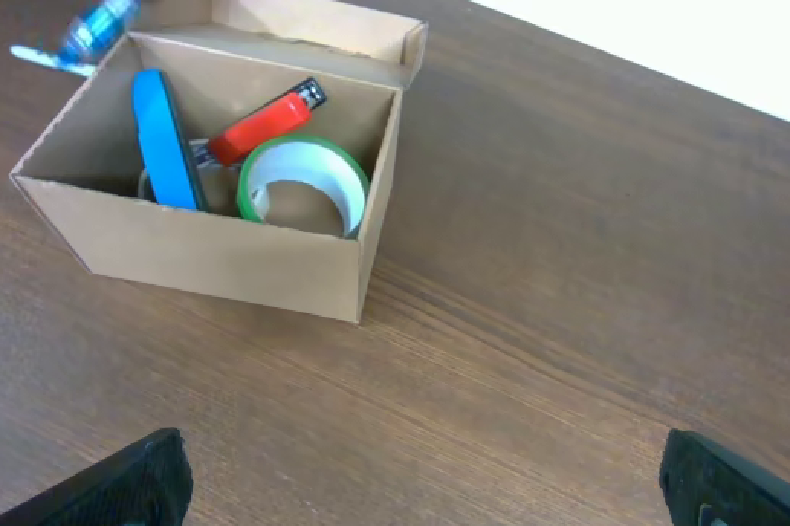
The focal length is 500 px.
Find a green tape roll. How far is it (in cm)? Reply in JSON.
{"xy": [303, 159], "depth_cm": 36.1}
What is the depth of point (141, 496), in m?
0.079
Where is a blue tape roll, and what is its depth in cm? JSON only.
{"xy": [167, 156], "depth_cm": 31.0}
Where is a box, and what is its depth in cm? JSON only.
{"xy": [236, 46], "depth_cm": 35.9}
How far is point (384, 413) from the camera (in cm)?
32.8
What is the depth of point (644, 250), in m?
0.434
